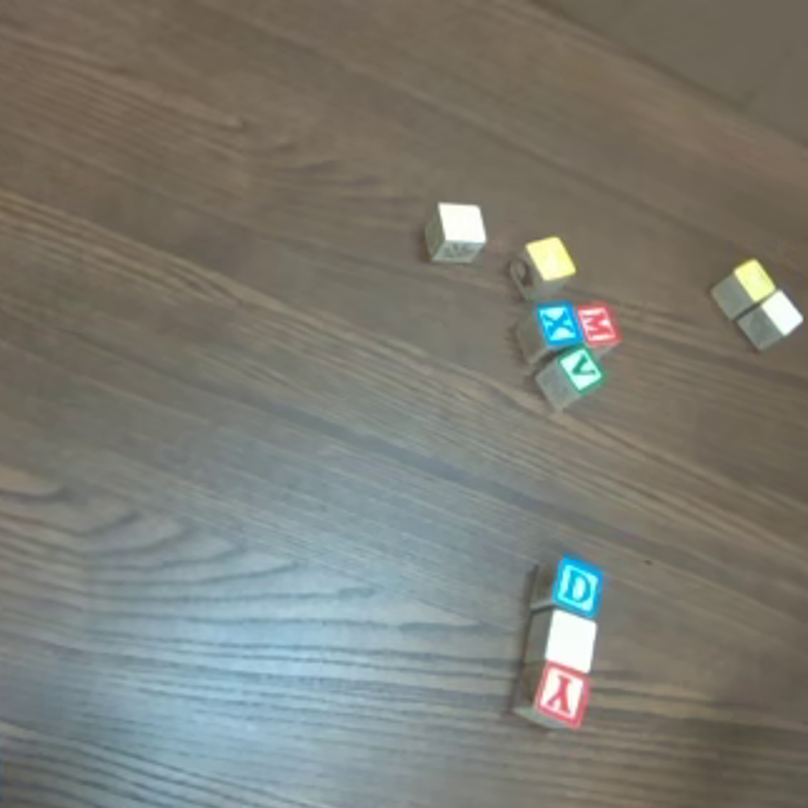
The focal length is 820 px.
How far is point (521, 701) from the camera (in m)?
0.48
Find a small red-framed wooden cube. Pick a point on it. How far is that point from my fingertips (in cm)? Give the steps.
Where the fingertips would meet: pixel (398, 740), depth ≈ 9.5 cm
Small red-framed wooden cube: pixel (556, 689), depth ≈ 46.5 cm
Ahead = object depth − fingertip depth = 46.5 − 9.5 = 37.0 cm
Right of the fingertips ≈ 8.7 cm
Down from the fingertips ≈ 10.2 cm
Straight-line distance = √(ahead² + right² + down²) = √(37.0² + 8.7² + 10.2²) = 39.4 cm
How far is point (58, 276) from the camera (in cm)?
47.6
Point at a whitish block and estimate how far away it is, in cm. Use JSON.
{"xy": [456, 228], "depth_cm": 54.9}
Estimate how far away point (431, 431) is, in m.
0.53
